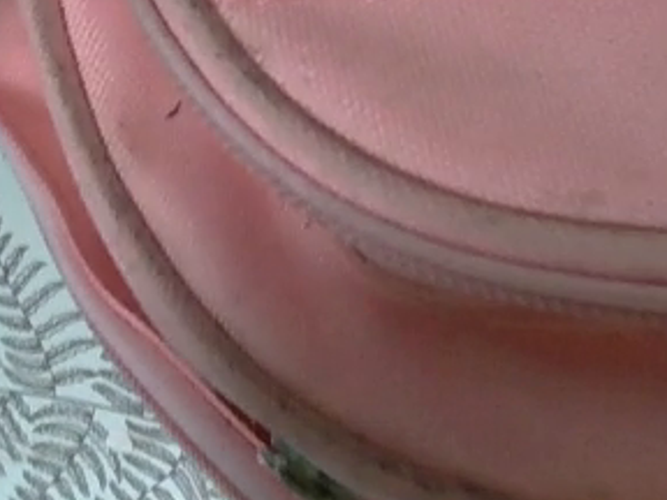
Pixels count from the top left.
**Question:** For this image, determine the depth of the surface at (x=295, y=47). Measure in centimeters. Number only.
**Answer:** 10.8

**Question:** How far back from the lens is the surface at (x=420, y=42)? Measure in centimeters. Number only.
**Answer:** 10.6

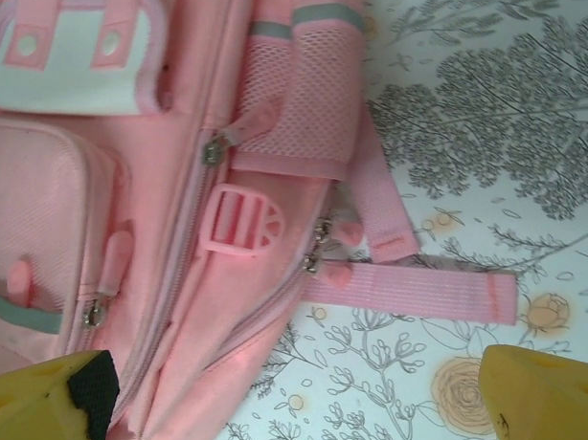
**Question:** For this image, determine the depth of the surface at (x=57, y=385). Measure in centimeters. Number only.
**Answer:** 7.3

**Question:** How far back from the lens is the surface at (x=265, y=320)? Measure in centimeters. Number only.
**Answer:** 19.4

